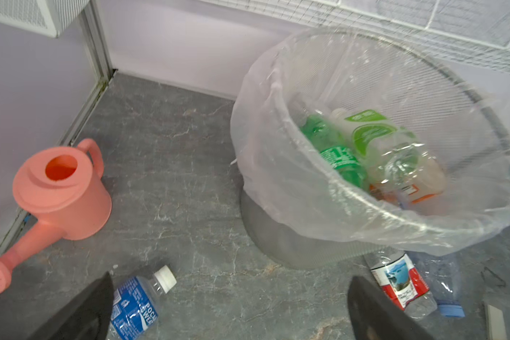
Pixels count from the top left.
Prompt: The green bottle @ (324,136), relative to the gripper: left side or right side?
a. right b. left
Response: a

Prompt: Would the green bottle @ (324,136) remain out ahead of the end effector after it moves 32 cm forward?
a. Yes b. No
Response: b

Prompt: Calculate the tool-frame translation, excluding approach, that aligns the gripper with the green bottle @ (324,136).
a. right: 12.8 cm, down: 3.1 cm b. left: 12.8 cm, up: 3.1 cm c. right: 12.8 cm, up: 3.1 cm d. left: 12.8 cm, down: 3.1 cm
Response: a

